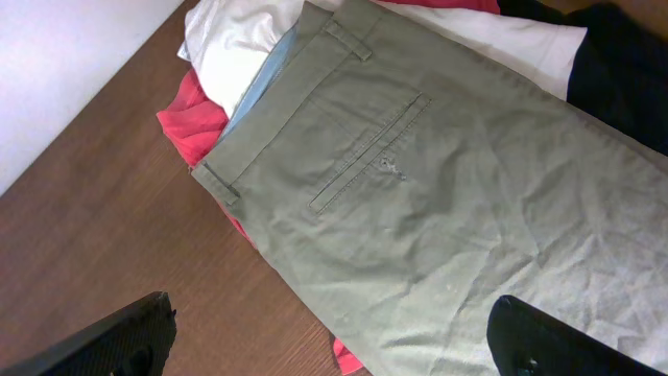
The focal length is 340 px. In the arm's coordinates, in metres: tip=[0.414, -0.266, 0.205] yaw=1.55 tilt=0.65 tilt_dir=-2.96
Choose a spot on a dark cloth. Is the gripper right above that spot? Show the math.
Dark cloth: pixel (618, 83)
Where the gripper would land: (366, 278)
Error right in the picture ≈ 0.205 m
Error up in the picture ≈ 0.153 m
Picture right, in the arm's axes = (cos(yaw), sin(yaw)) = (cos(1.55), sin(1.55)) = (0.021, 1.000)
Picture up, in the arm's axes = (-sin(yaw), cos(yaw)) = (-1.000, 0.021)
Move = error right × picture right + error up × picture up = 0.205 × (0.021, 1.000) + 0.153 × (-1.000, 0.021) = (-0.149, 0.208) m
New position = tip + move = (0.414, -0.266) + (-0.149, 0.208) = (0.265, -0.058) m
Distance to move = √((-0.149)² + 0.208²) = 0.256 m
Lined up (within 0.02 m)? 0.256 ≥ 0.02, so no
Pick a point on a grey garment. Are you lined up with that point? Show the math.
Grey garment: pixel (430, 192)
Where the gripper would land: (366, 278)
Error right in the picture ≈ 0.052 m
Error up in the picture ≈ 0.066 m
Picture right, in the arm's axes = (cos(yaw), sin(yaw)) = (cos(1.55), sin(1.55)) = (0.021, 1.000)
Picture up, in the arm's axes = (-sin(yaw), cos(yaw)) = (-1.000, 0.021)
Move = error right × picture right + error up × picture up = 0.052 × (0.021, 1.000) + 0.066 × (-1.000, 0.021) = (-0.065, 0.053) m
New position = tip + move = (0.414, -0.266) + (-0.065, 0.053) = (0.349, -0.213) m
Distance to move = √((-0.065)² + 0.053²) = 0.084 m
Lined up (within 0.02 m)? 0.084 ≥ 0.02, so no
